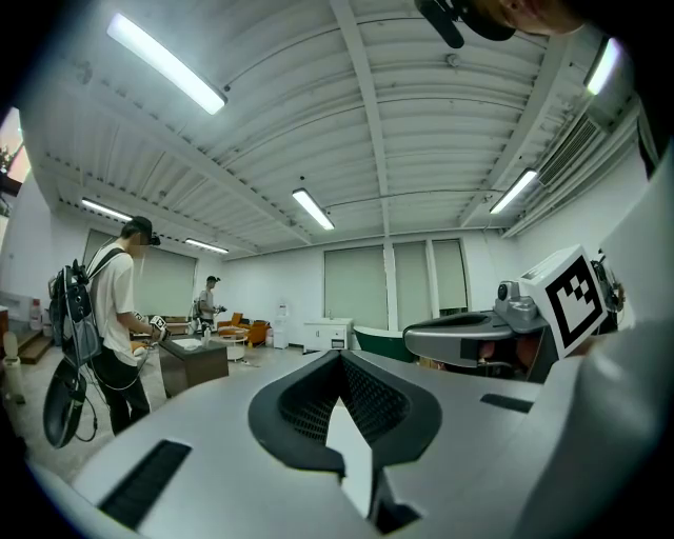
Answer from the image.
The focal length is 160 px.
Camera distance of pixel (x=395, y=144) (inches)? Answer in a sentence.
In camera coordinates, pixel (x=395, y=144) has a depth of 57 in.
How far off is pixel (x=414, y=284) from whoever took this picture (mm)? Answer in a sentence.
From where the picture was taken, pixel (x=414, y=284) is about 3355 mm away.
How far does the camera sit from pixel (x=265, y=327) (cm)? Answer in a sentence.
The camera is separated from pixel (x=265, y=327) by 394 cm.
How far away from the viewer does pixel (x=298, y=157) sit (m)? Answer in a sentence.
Seen from the camera, pixel (x=298, y=157) lies at a depth of 1.63 m.
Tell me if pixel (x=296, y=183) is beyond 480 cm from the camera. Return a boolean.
false
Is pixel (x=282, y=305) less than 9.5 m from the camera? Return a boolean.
true
